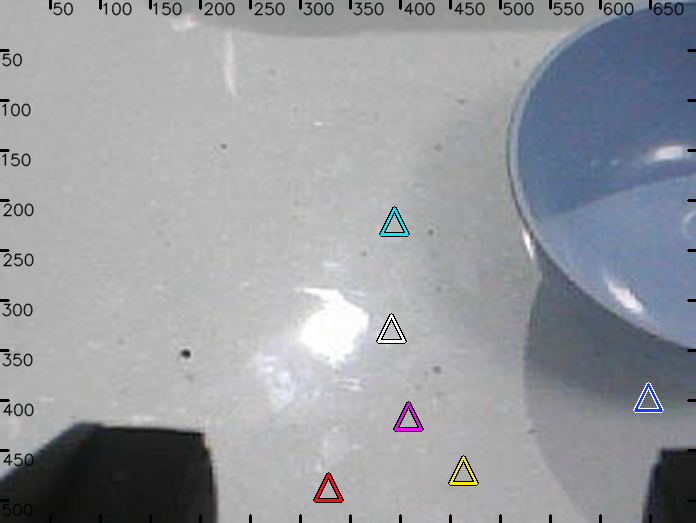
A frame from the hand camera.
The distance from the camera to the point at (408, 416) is 14.2 inches.
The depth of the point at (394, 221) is 15.8 inches.
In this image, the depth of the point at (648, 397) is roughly 14.2 inches.
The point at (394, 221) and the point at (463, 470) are 3.7 inches apart.
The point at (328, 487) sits 13.7 inches from the camera.
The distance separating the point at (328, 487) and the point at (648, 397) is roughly 4.0 inches.
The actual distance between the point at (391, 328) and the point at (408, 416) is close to 1.2 inches.
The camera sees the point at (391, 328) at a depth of 14.9 inches.
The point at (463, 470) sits 13.8 inches from the camera.
